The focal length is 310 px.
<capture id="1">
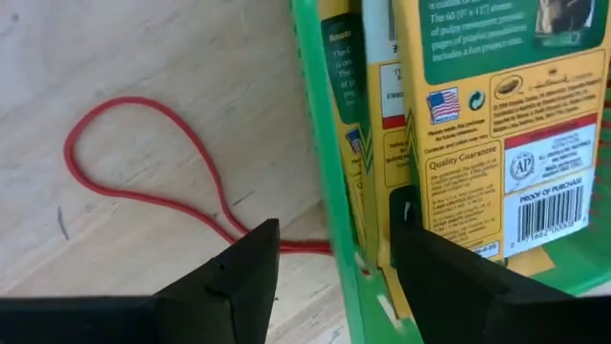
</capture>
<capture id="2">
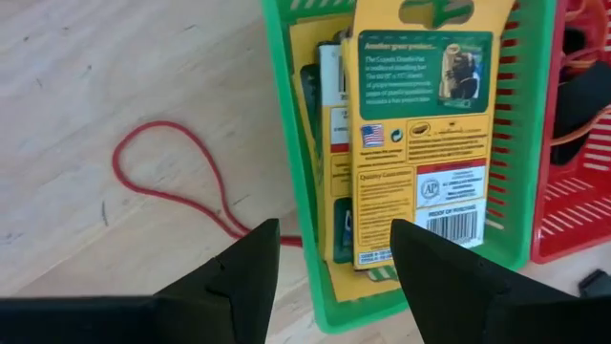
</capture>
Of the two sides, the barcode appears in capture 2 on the right.
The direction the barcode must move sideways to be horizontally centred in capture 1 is left.
